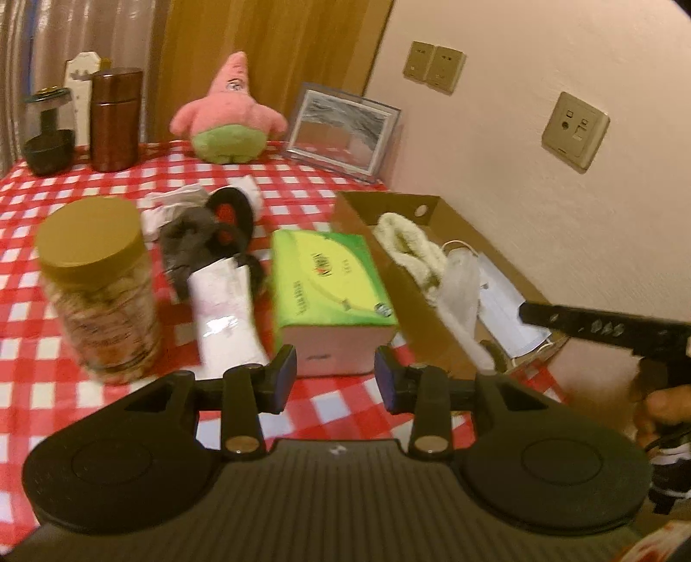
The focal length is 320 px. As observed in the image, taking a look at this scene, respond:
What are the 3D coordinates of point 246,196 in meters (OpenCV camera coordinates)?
(-0.108, -0.092, 0.365)

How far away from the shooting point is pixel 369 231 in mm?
392

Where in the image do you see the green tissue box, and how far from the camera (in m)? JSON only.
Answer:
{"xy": [331, 277], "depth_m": 0.277}

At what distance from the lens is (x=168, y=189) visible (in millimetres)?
476

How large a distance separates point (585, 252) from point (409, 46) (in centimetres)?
55.9

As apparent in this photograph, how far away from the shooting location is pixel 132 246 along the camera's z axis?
0.610 feet

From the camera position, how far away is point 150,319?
0.23m

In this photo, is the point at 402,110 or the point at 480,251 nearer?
the point at 480,251

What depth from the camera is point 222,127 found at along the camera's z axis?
0.53m

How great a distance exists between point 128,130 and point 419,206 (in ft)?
1.84

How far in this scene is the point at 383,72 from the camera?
668 millimetres

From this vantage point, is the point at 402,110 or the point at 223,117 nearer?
the point at 223,117

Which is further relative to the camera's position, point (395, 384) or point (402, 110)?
point (402, 110)

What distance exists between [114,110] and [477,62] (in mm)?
644

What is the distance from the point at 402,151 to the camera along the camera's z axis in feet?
2.13

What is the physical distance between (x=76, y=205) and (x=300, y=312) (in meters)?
0.20

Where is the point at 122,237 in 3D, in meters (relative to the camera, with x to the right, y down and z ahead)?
(-0.146, -0.025, 0.183)

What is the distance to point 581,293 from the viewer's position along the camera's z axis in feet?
1.09
